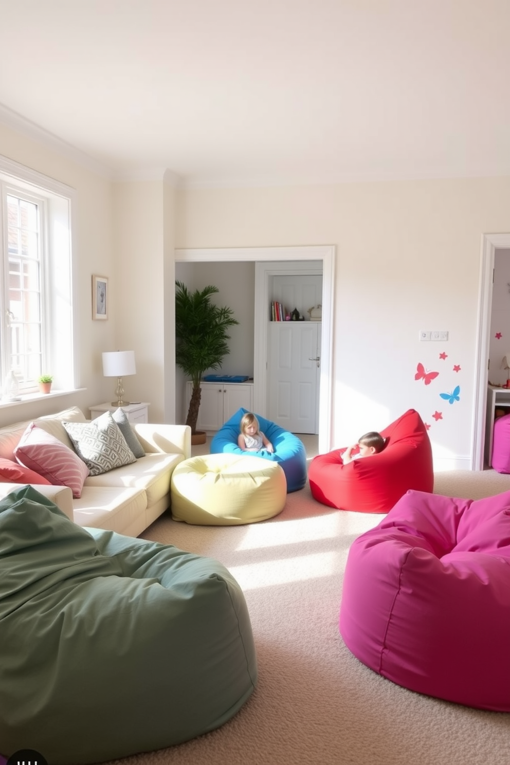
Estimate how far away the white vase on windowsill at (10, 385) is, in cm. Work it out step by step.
Edge pixels: (12, 368), (12, 402)
True span ≈ 24.3 cm
Span in pixels = 402 - 368 = 34 px
Focal length ≈ 560 px
Depth = focal length × true span / span in pixels = 560 × 24.3 / 34 = 400.2 cm
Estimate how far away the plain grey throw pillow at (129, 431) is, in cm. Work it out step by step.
Edge pixels: (116, 409), (140, 457)
True span ≈ 40.4 cm
Span in pixels = √((140 - 116)² + (457 - 409)²) = 54 px
Depth = focal length × true span / span in pixels = 560 × 40.4 / 54 = 419.0 cm
